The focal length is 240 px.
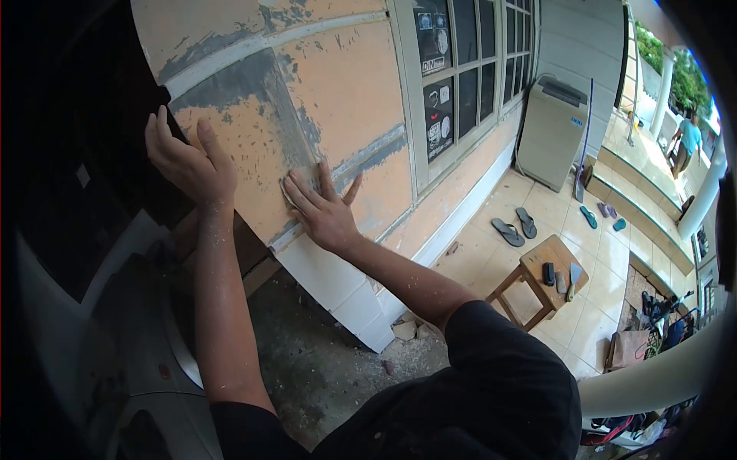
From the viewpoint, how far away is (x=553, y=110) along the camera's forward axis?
4.121 feet

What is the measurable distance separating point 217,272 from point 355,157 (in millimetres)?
413

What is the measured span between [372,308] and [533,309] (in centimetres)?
105.3

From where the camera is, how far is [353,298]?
29.78 inches

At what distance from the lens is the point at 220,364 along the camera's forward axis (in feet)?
0.71

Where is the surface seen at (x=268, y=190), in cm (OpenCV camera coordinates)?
(-17.3, -6.5, 34.9)

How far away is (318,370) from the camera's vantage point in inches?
53.46

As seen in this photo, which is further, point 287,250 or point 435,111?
point 435,111

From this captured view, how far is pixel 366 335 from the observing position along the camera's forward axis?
40.08 inches

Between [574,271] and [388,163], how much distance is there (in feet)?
3.08

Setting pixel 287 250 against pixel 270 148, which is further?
pixel 287 250

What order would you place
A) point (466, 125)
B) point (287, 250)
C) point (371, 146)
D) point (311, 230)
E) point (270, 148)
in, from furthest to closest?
point (466, 125) → point (371, 146) → point (287, 250) → point (311, 230) → point (270, 148)

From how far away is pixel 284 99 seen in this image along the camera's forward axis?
0.942 feet

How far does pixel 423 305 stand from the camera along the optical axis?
0.41m

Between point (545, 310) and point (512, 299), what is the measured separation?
0.34 meters

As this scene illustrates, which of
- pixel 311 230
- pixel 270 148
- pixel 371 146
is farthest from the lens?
pixel 371 146

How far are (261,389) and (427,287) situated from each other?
322 millimetres

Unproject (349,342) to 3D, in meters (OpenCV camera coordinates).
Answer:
(-0.186, 0.767, 1.474)

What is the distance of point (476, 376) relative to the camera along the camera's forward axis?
220 millimetres

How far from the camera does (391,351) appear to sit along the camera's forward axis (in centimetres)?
141.0

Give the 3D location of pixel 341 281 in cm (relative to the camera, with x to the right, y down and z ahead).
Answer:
(-9.7, 14.2, 64.5)

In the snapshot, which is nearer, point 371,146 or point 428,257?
point 371,146

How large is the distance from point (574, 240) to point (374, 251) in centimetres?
185.2
